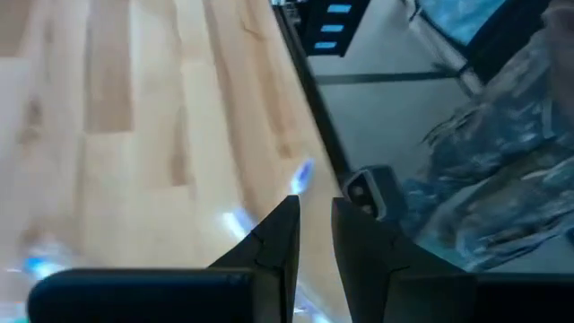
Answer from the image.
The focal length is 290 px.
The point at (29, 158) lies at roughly 23.9cm from the camera.
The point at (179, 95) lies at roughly 30.3cm from the camera.
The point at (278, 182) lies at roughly 27.8cm from the camera.
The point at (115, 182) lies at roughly 24.4cm from the camera.
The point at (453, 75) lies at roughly 193.6cm from the camera.
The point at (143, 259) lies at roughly 22.0cm from the camera.
